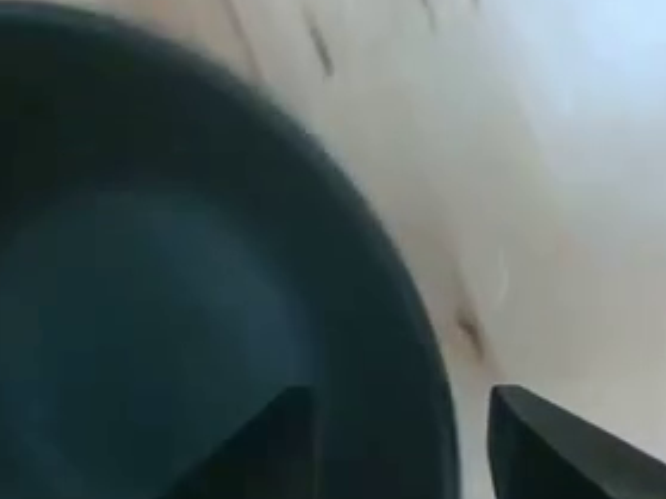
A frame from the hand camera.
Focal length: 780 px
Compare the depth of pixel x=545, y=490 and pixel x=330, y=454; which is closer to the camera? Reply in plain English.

It's pixel x=545, y=490.

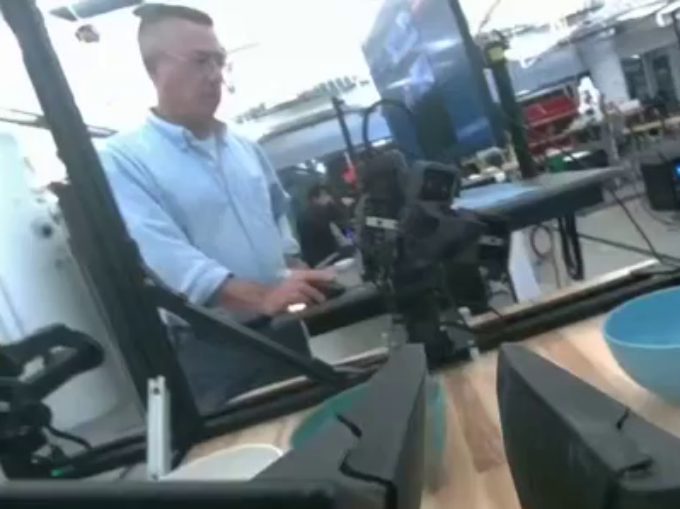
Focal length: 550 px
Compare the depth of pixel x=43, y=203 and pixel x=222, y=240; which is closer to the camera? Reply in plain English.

It's pixel x=222, y=240.

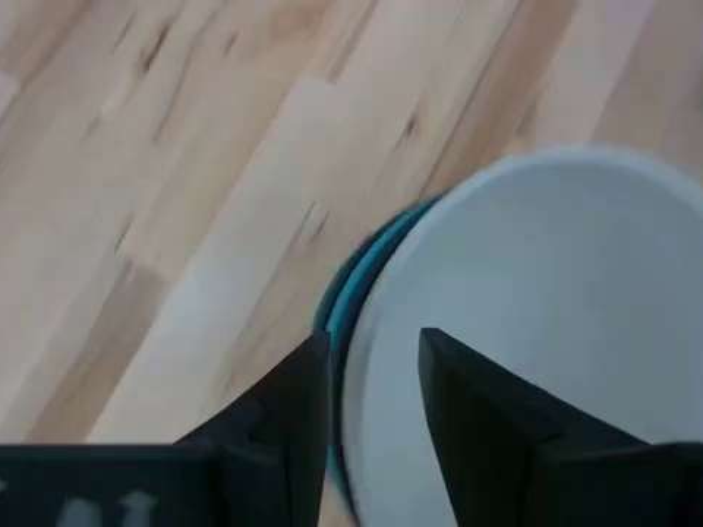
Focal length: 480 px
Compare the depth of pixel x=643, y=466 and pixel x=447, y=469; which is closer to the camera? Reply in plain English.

It's pixel x=643, y=466.

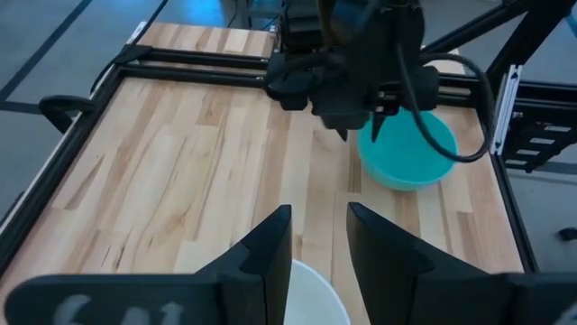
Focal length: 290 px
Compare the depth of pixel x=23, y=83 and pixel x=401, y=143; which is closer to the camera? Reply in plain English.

It's pixel x=401, y=143.

